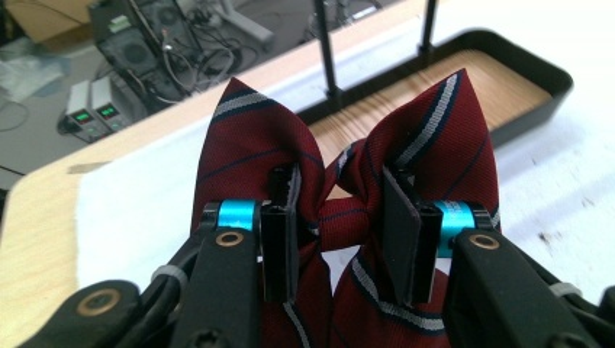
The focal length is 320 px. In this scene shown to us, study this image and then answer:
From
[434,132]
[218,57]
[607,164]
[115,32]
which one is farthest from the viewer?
[218,57]

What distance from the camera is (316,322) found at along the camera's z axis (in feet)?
0.304

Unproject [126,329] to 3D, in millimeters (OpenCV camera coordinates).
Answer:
(-28, 24, 49)

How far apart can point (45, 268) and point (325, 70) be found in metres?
0.286

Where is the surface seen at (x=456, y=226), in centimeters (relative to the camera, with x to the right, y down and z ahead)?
(3.4, 1.2, 7.2)

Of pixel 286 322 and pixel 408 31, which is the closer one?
pixel 286 322

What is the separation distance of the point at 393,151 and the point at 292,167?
0.095 feet

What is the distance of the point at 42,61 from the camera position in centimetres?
187.0

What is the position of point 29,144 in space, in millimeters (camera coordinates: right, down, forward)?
(-1302, -139, 1462)

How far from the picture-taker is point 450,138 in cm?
8.4

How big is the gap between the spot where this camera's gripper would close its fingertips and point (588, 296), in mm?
167

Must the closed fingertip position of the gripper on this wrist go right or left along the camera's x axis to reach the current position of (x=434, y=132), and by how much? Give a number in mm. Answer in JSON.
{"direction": "right", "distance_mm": 24}

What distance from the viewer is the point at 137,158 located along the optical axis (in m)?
0.303

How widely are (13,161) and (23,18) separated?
2.993 feet

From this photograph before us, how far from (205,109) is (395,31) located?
0.731ft

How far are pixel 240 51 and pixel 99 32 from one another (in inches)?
22.70

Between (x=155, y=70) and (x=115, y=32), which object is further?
(x=155, y=70)

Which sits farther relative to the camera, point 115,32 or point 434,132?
point 115,32

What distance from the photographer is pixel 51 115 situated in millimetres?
1558

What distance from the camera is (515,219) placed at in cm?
20.2

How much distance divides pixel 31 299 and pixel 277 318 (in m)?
0.279

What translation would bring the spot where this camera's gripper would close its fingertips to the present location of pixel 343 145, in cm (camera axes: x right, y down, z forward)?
(1.9, -3.0, 13.8)

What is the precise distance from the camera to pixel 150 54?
122.4cm

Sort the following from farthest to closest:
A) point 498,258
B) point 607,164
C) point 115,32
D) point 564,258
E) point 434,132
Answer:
point 115,32 → point 607,164 → point 564,258 → point 434,132 → point 498,258

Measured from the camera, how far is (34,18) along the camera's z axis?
1.751 meters

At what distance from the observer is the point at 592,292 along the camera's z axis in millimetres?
172

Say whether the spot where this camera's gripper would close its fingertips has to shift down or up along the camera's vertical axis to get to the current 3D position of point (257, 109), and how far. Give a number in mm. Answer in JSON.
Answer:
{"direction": "up", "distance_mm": 26}
